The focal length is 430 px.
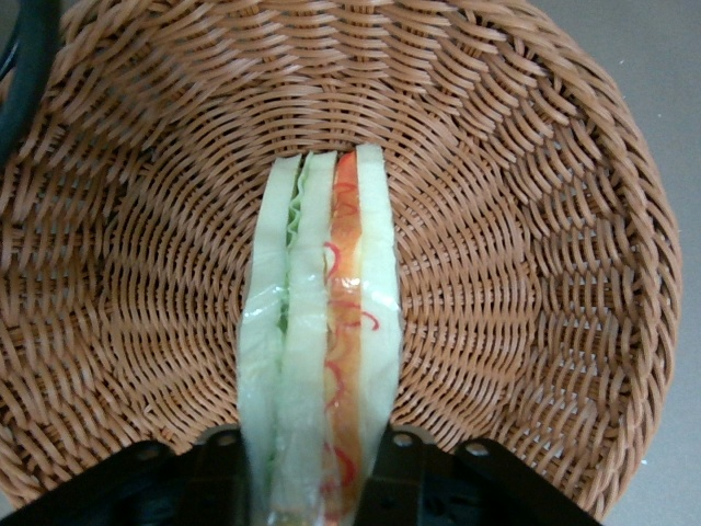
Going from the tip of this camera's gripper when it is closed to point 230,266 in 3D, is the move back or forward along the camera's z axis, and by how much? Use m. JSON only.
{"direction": "forward", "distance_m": 0.045}

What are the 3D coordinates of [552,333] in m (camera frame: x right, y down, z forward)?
(0.097, 0.032, 0.206)

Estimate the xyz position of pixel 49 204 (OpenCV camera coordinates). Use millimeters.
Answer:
(-131, -28, 182)

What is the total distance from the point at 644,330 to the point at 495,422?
3.28 inches

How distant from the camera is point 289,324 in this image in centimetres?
12.6

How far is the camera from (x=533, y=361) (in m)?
0.212

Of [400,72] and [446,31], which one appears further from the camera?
[400,72]

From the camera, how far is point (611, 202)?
0.552ft

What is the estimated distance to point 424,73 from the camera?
186mm

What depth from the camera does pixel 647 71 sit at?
0.210 meters

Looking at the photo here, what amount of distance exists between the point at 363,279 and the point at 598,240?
110 millimetres

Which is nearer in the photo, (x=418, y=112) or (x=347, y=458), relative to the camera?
(x=347, y=458)

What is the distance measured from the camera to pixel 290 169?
0.578 feet

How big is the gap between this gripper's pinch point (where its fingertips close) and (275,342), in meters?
0.050

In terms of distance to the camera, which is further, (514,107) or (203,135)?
(203,135)

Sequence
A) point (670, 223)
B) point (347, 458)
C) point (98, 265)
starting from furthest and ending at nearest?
point (98, 265), point (670, 223), point (347, 458)

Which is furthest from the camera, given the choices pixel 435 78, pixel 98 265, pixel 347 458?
pixel 98 265

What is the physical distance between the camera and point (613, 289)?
17.7 centimetres

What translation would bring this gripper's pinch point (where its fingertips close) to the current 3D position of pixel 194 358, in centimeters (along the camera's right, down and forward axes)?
(-6.8, -0.7, 5.0)

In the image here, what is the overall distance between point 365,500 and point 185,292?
15.4 cm

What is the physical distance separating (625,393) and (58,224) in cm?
25.6

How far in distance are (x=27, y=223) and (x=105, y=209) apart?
0.105 ft

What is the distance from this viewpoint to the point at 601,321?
0.603 feet

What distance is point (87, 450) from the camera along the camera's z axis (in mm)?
198

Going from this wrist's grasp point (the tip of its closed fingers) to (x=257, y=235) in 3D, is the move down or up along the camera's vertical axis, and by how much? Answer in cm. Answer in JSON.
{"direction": "up", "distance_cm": 6.4}

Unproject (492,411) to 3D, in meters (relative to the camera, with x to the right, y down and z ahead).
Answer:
(0.071, 0.073, 0.215)

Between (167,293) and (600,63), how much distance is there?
243mm
